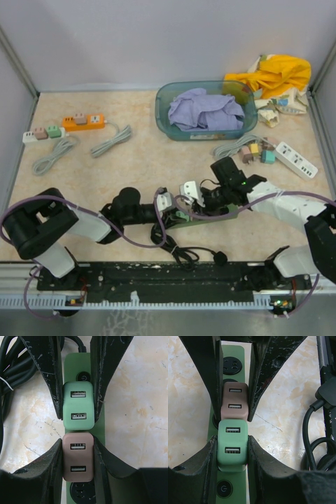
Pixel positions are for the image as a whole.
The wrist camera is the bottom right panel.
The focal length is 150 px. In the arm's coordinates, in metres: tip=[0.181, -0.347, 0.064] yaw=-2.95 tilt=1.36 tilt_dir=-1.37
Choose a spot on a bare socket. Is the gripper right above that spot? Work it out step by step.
Bare socket: at (233, 366)
Going straight down, the gripper lands at: (233, 439)
Gap right in the image: about 0.000 m
Gap up in the image: about 0.124 m
Image right, in the arm's axes = (cos(yaw), sin(yaw)) = (cos(-2.95), sin(-2.95)) = (-0.982, -0.190)
Image up, in the arm's axes = (-sin(yaw), cos(yaw)) = (0.190, -0.982)
Move = gap right * image right + gap up * image up = 0.000 * (-0.982, -0.190) + 0.124 * (0.190, -0.982) = (0.024, -0.122) m
New position = tip + move = (0.181, -0.347) + (0.024, -0.122) = (0.205, -0.469) m
Distance to move = sqrt(0.024^2 + (-0.122)^2) = 0.124 m
Lined up (within 0.02 m)? 0.124 >= 0.02, so no
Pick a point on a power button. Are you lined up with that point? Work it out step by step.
Power button: at (223, 489)
Going straight down, the gripper lands at: (233, 439)
Gap right in the image: about -0.010 m
Gap up in the image: about -0.043 m
Image right, in the arm's axes = (cos(yaw), sin(yaw)) = (cos(-2.95), sin(-2.95)) = (-0.982, -0.190)
Image up, in the arm's axes = (-sin(yaw), cos(yaw)) = (0.190, -0.982)
Move = gap right * image right + gap up * image up = -0.010 * (-0.982, -0.190) + (-0.043) * (0.190, -0.982) = (0.002, 0.044) m
New position = tip + move = (0.181, -0.347) + (0.002, 0.044) = (0.183, -0.303) m
Distance to move = sqrt(0.002^2 + 0.044^2) = 0.044 m
Lined up (within 0.02 m)? 0.044 >= 0.02, so no
